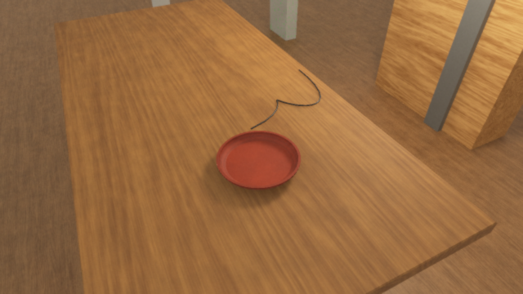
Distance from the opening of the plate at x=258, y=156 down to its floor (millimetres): 15 millimetres
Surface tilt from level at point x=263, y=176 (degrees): 0 degrees
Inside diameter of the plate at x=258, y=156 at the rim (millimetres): 153 millimetres
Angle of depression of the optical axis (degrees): 41 degrees
